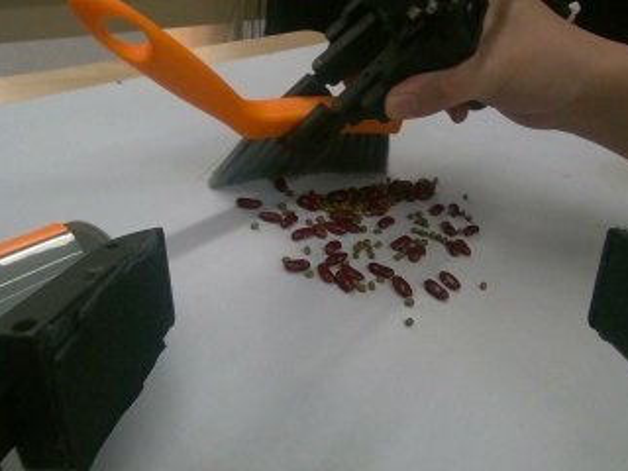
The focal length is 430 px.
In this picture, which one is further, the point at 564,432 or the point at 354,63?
the point at 354,63

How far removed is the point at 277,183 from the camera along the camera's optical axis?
31.8 cm

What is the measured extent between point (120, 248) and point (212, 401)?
0.418ft

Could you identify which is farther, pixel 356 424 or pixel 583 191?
pixel 583 191

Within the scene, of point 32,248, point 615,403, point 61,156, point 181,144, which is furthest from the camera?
point 181,144

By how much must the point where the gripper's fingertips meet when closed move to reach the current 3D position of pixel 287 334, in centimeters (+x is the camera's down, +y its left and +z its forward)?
(4.9, 2.9, 10.8)

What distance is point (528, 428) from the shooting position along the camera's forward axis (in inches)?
7.64

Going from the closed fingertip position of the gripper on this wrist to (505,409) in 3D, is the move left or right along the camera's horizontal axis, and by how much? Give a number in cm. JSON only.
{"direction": "right", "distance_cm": 7.7}

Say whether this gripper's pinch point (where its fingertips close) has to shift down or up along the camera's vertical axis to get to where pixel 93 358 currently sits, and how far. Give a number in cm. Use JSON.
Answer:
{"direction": "down", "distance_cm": 1.7}

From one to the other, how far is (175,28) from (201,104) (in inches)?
65.40

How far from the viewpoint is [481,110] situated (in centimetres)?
50.3

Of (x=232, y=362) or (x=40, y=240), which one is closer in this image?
(x=232, y=362)

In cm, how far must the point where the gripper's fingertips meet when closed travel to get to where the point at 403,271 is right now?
16.2

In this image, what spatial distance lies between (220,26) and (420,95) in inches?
68.19

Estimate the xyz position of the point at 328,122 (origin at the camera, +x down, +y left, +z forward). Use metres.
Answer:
(-0.068, -0.009, 0.257)

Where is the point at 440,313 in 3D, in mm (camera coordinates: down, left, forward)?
(45, -74, 244)

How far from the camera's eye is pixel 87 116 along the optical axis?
361mm

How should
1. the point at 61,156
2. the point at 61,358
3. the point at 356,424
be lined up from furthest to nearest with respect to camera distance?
the point at 61,156
the point at 356,424
the point at 61,358

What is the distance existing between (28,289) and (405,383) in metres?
0.190

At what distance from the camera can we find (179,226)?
27.2 centimetres

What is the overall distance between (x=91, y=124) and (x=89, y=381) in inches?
13.37

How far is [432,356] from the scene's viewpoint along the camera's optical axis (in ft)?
0.722

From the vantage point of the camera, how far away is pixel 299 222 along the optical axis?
0.290 meters

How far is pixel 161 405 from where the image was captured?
183 mm

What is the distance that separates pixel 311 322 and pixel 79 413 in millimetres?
168

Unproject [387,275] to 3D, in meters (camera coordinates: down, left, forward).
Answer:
(0.025, -0.045, 0.259)

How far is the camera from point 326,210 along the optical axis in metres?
0.304
